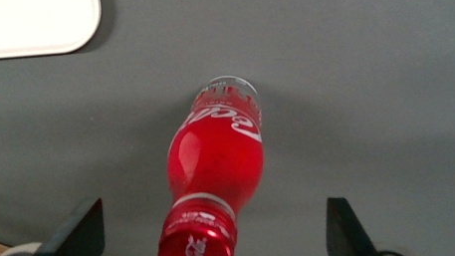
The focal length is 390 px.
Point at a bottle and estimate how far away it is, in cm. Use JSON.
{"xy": [215, 153], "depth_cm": 18.3}
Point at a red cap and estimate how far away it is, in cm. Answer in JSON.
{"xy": [197, 240], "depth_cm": 13.3}
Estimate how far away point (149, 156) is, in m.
0.322
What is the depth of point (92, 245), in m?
0.130
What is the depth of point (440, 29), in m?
0.296
